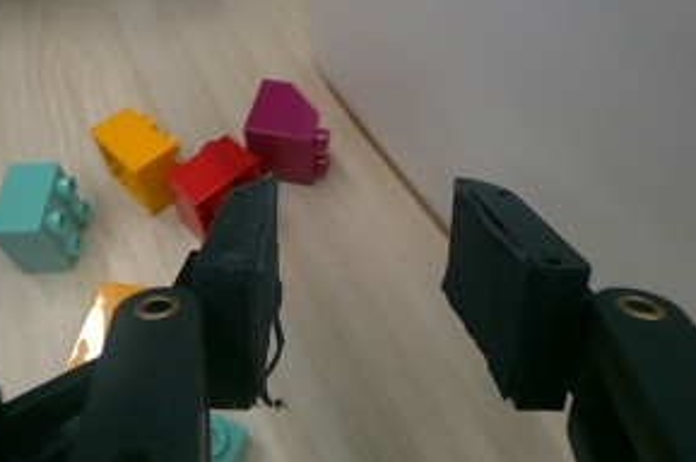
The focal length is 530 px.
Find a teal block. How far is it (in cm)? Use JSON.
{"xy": [37, 220], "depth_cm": 18.6}
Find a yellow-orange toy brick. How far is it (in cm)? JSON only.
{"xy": [138, 147], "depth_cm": 20.7}
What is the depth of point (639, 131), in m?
0.110
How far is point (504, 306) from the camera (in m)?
0.077
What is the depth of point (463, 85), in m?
0.159
